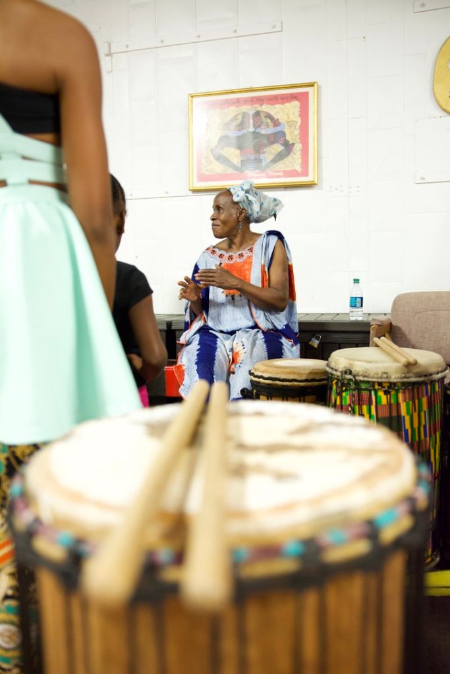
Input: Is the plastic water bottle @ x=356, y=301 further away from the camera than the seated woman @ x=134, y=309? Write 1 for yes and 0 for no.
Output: 1
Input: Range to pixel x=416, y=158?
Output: 394 centimetres
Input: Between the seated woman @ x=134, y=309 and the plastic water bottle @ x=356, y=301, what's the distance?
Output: 176 centimetres
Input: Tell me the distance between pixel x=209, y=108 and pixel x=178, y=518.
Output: 325 centimetres
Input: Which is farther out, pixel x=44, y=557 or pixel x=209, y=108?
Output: pixel x=209, y=108
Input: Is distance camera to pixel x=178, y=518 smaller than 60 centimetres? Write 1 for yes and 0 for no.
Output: 0
